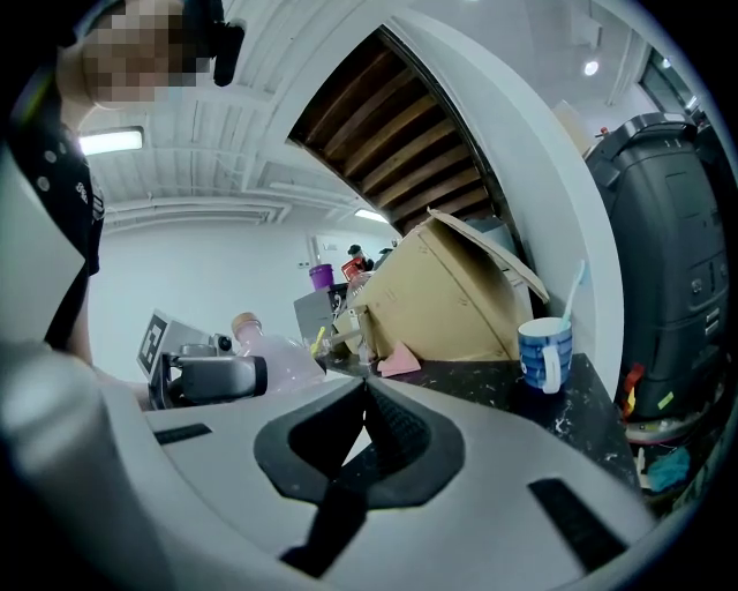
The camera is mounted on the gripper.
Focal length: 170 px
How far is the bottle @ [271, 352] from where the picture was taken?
12.8 cm
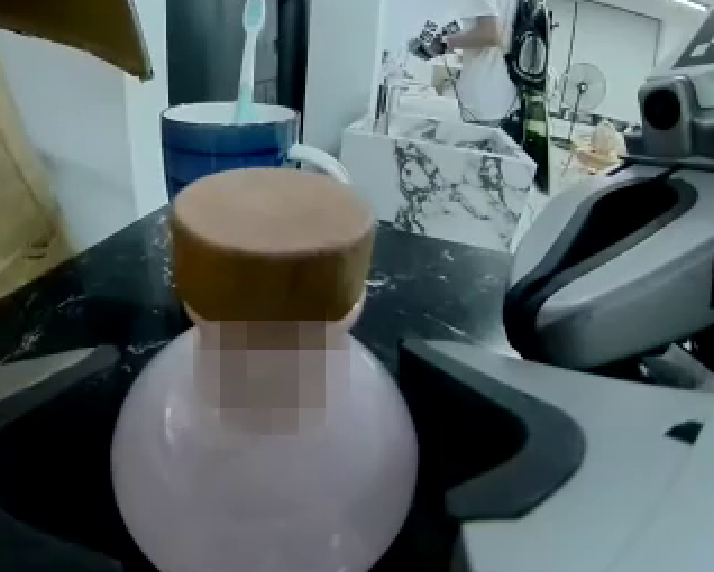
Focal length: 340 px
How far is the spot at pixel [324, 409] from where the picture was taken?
8.0 cm
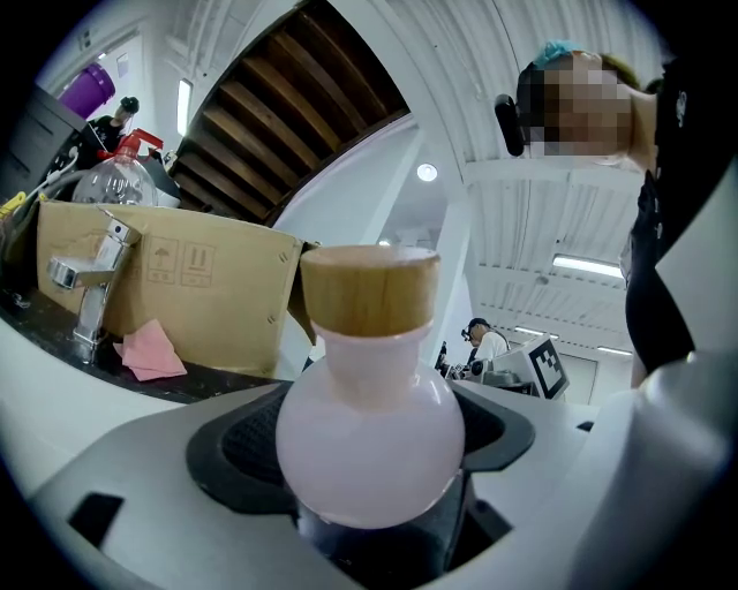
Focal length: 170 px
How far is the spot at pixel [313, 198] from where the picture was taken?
157.8 cm
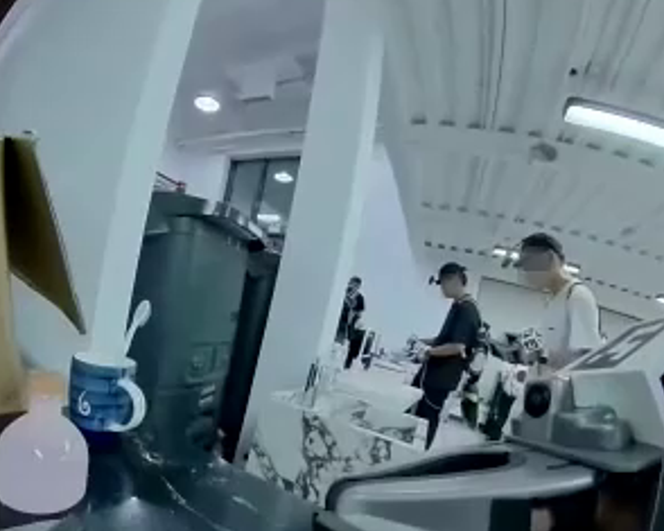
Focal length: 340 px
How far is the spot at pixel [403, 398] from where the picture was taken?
163.4 cm
